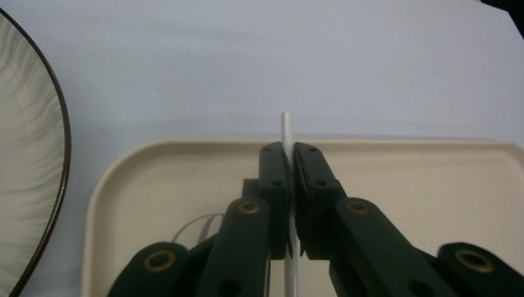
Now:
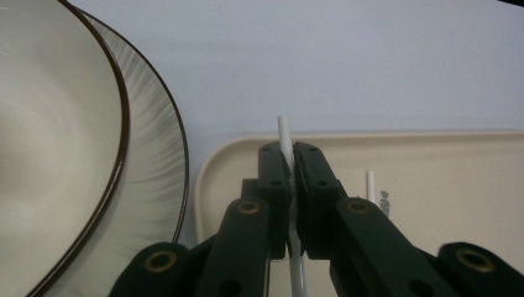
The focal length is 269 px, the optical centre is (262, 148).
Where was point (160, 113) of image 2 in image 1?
[45, 108]
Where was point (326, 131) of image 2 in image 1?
[274, 135]
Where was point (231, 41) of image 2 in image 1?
[172, 27]
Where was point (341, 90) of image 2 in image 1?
[298, 90]
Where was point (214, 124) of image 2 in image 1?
[136, 122]
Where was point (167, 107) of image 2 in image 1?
[52, 101]
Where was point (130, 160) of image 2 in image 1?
[6, 164]
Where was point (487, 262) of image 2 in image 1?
on the gripper
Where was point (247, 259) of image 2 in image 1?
on the gripper
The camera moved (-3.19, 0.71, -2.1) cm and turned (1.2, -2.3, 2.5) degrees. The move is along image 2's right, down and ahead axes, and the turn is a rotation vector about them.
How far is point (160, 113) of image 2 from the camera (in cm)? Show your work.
In image 1: (45, 108)
Lens distortion: small
Corrected for the turn = (45, 108) rotated by (-1.2, 2.3, -2.5) degrees = (61, 124)
Disparity in x = 61 − 160 = -99 px
Pixels from centre = 61 − 262 = -201 px
Depth = (focal length × move right − pixels from centre × move ahead) ÷ disparity = (269 × (-3.19) − (-201) × (-2.1)) ÷ (-99) = (-858.11 − 422.1) ÷ (-99) = -1280.21 ÷ (-99) = 12.9 cm
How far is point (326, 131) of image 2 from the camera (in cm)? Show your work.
In image 1: (274, 135)
Lens distortion: small
Corrected for the turn = (274, 135) rotated by (-1.2, 2.3, -2.5) degrees = (284, 140)
Disparity in x = 284 − 326 = -42 px
Pixels from centre = 284 − 262 = 22 px
Depth = (focal length × move right − pixels from centre × move ahead) ÷ disparity = (269 × (-3.19) − 22 × (-2.1)) ÷ (-42) = (-858.11 − (-46.2)) ÷ (-42) = -811.91 ÷ (-42) = 19.3 cm
